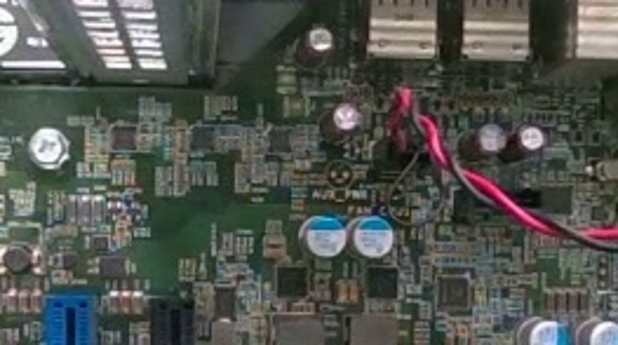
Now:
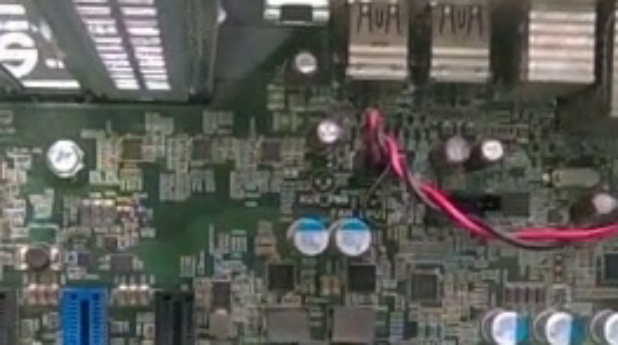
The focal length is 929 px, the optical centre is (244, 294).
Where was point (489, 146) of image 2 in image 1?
[528, 134]
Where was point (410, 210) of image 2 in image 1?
[437, 206]
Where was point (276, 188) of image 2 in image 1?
[286, 182]
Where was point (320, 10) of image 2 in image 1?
out of view
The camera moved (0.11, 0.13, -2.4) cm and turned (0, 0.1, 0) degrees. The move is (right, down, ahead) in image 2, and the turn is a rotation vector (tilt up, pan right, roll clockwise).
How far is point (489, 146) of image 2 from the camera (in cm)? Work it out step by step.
Same point in image 1: (528, 134)
Lens distortion: small
Corrected for the turn = (528, 134) rotated by (0, -0.1, 0) degrees = (526, 134)
Parallax in x = 526 - 489 = 37 px
Pixels from centre = 526 - 244 = 282 px
Depth = (focal length × move right - pixels from centre × move ahead) / parallax = (929 × 0.11 - 282 × (-2.4)) / 37 = (102.19 - (-676.8)) / 37 = 778.99 / 37 = 21.1 cm
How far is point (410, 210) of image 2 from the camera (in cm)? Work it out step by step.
Same point in image 1: (437, 206)
Lens distortion: small
Corrected for the turn = (437, 206) rotated by (0, -0.1, 0) degrees = (435, 206)
Parallax in x = 435 - 410 = 25 px
Pixels from centre = 435 - 244 = 191 px
Depth = (focal length × move right - pixels from centre × move ahead) / parallax = (929 × 0.11 - 191 × (-2.4)) / 25 = (102.19 - (-458.4)) / 25 = 560.59 / 25 = 22.4 cm
